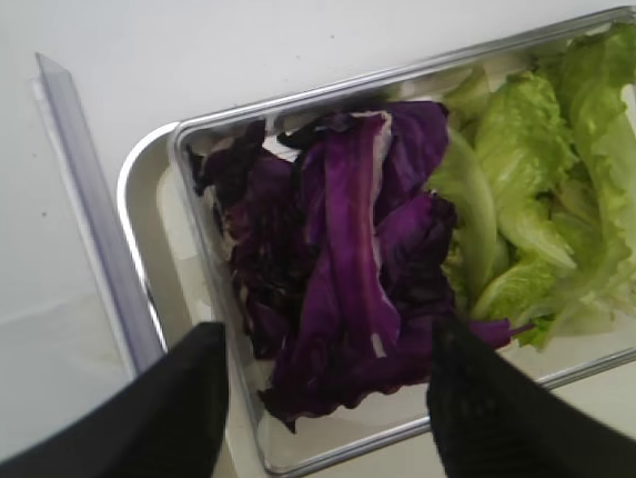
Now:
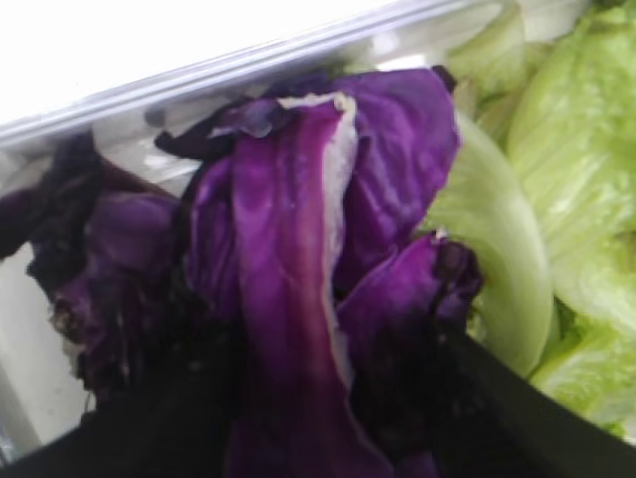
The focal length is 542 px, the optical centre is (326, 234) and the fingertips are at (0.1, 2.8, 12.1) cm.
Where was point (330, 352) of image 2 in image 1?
[370, 244]
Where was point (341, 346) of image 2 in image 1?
[376, 244]
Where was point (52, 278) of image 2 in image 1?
[227, 200]
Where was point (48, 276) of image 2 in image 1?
[224, 199]
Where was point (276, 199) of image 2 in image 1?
[348, 162]
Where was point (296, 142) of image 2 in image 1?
[359, 134]
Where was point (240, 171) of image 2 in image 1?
[328, 149]
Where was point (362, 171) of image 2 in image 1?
[393, 153]
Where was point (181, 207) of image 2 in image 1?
[295, 168]
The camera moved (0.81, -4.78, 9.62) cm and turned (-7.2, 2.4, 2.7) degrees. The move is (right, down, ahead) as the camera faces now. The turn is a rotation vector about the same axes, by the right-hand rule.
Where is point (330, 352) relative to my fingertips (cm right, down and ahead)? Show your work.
Same point in image 1: (370, 244)
Lens distortion: small
With the camera's turn undone = (370, 244) rotated by (7.2, -2.4, -2.7) degrees = (346, 174)
Parallax in y = 174 - 352 = -178 px
Pixels from centre = 174 - 234 = -60 px
Depth = (focal length × move down - pixels from centre × move ahead) / parallax = (542 × (-4.78) - (-60) × 9.62) / (-178) = (-2590.76 - (-577.2)) / (-178) = -2013.56 / (-178) = 11.3 cm
Right of the camera = (x - centre x) × depth / focal length = (330 - 326) × 11.3 / 542 = 0.1 cm
Down from the camera = (y - centre y) × depth / focal length = (352 - 234) × 11.3 / 542 = 2.5 cm
From the fingertips = (right, down, depth) - fingertips = (0.1, 2.5, 11.3) - (0.1, 2.8, 12.1) = (0.0, -0.3, -0.8) cm
If I closed now, would that point be between the fingertips? yes
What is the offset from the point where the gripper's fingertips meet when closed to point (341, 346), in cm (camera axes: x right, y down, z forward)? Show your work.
Same point in image 1: (376, 244)
Lens distortion: small
With the camera's turn undone = (376, 244) rotated by (7.2, -2.4, -2.7) degrees = (352, 174)
Parallax in y = 174 - 346 = -172 px
Pixels from centre = 174 - 234 = -60 px
Depth = (focal length × move down - pixels from centre × move ahead) / parallax = (542 × (-4.78) - (-60) × 9.62) / (-172) = (-2590.76 - (-577.2)) / (-172) = -2013.56 / (-172) = 11.7 cm
Right of the camera = (x - centre x) × depth / focal length = (341 - 326) × 11.7 / 542 = 0.3 cm
Down from the camera = (y - centre y) × depth / focal length = (346 - 234) × 11.7 / 542 = 2.4 cm
From the fingertips = (right, down, depth) - fingertips = (0.3, 2.4, 11.7) - (0.1, 2.8, 12.1) = (0.2, -0.4, -0.4) cm
If I closed now, would that point be between the fingertips? yes
